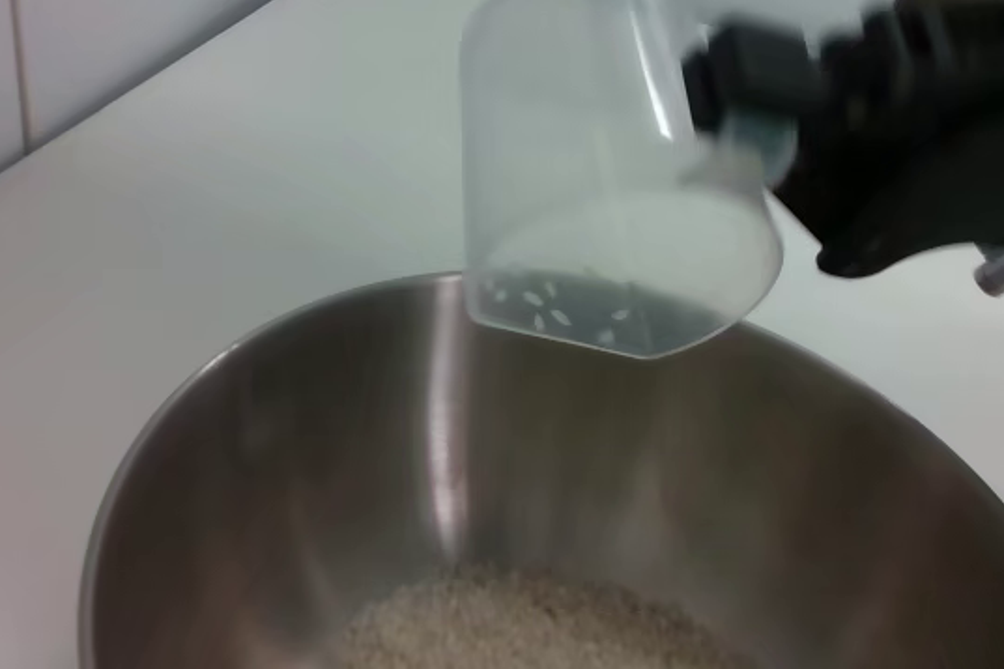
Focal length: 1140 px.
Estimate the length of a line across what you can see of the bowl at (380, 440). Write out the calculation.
True size ≈ 21.4 cm
Edge pixels: (118, 472), (971, 472)
Apparent size = 971 - 118 = 853 px
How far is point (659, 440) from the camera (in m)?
0.35
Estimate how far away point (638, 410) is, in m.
0.35
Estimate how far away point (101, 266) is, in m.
0.47
